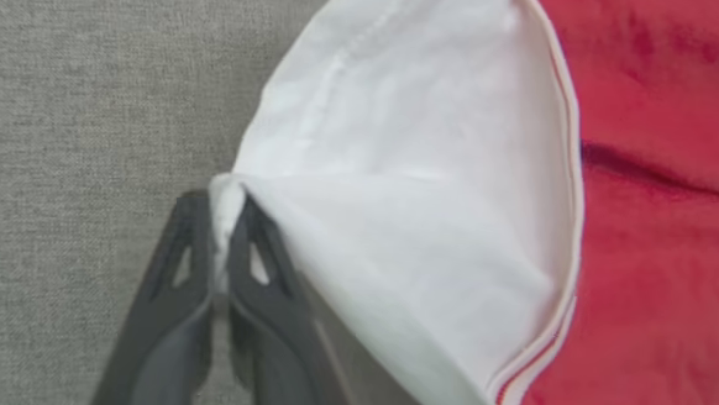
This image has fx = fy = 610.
Find out if point 593,169 is farther than 5 inches from the camera Yes
Which sits in front relative to the camera, point 645,183 or point 69,315? Point 69,315
Work out how far point 94,319 is from the camera's viewpoint. 6.3 inches
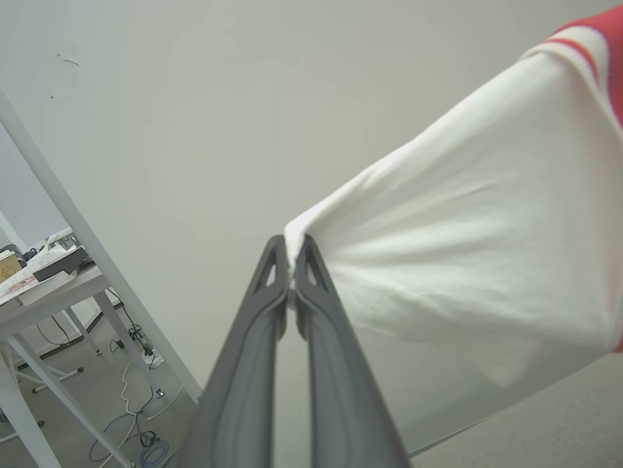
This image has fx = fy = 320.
Find out if point 391,223 is farther than 11 inches from the camera No
Which sits in front relative to the camera, point 476,208 or point 25,296? Point 476,208
Work out how far point 207,226 is from the camera's viewpoint. 19.7 inches
